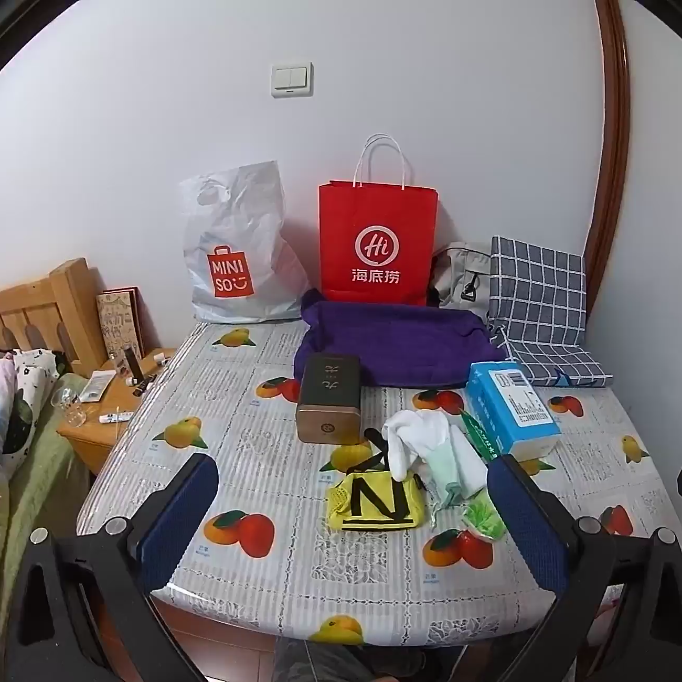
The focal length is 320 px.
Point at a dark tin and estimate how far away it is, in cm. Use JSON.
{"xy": [330, 399], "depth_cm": 40.0}
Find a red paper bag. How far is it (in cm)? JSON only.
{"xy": [377, 242], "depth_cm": 59.9}
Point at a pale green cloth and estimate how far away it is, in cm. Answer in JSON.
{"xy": [443, 472], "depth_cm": 32.2}
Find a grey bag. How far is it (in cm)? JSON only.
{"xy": [456, 273], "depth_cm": 65.1}
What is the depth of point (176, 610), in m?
0.237
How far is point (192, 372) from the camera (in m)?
0.519
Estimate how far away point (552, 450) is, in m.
0.416
